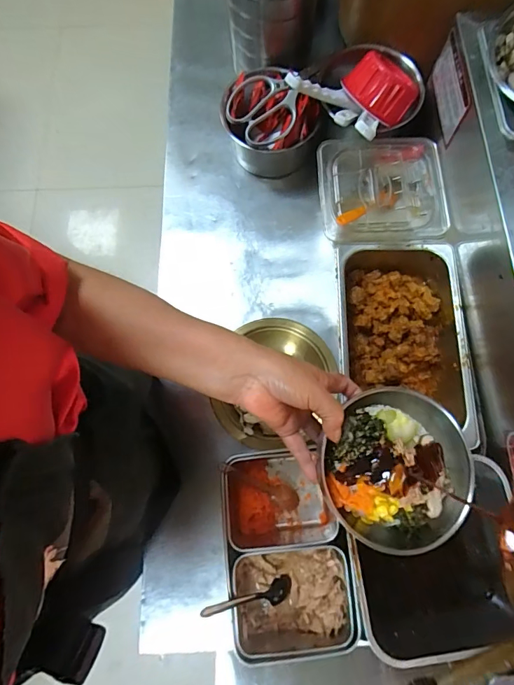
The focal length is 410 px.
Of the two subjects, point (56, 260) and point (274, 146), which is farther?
point (274, 146)

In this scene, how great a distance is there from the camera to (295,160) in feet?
2.07

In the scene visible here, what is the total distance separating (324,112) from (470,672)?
0.61 m

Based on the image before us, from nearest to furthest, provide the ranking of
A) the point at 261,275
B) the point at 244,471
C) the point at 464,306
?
1. the point at 464,306
2. the point at 244,471
3. the point at 261,275

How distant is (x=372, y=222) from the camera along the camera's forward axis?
54.2 centimetres

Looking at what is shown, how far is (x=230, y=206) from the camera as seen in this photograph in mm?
643

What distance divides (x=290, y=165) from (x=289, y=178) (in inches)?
0.95

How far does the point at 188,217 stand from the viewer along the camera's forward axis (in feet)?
2.13

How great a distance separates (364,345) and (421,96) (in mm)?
364

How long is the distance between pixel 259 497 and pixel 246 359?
0.28 meters

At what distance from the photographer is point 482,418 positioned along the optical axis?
0.50m

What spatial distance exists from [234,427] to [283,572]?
18.7 centimetres

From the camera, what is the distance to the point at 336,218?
536 mm

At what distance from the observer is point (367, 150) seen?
550 mm

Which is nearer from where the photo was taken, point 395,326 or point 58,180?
point 395,326

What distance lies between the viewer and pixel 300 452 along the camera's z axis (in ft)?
1.31

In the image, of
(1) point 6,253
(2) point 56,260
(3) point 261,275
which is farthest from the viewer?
(3) point 261,275

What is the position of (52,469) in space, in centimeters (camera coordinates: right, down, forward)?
(-14.5, 8.9, 30.9)

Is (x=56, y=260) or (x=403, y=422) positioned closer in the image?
(x=56, y=260)

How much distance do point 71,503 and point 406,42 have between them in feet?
2.42

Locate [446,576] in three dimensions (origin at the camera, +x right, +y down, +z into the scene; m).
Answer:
(0.234, 0.283, 0.528)

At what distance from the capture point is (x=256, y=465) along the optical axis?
578mm

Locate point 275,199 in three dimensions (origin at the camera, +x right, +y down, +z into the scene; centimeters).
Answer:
(3.2, -24.3, 66.4)
